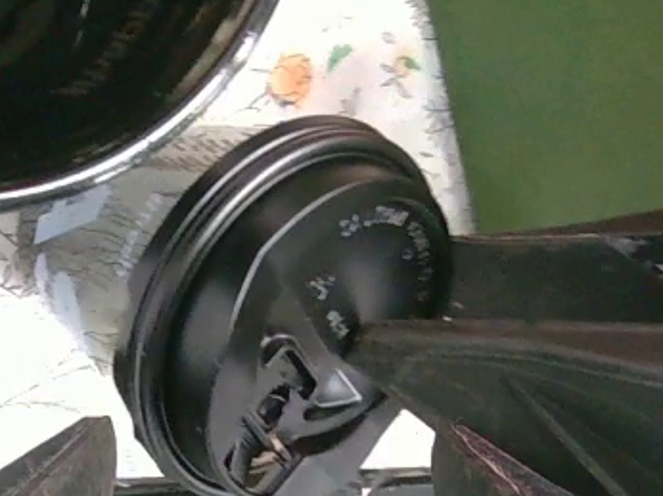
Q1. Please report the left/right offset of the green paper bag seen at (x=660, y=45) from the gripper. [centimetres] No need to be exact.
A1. Best guess: 12 centimetres right.

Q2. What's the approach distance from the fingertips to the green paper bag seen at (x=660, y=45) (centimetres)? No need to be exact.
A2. Approximately 13 centimetres.

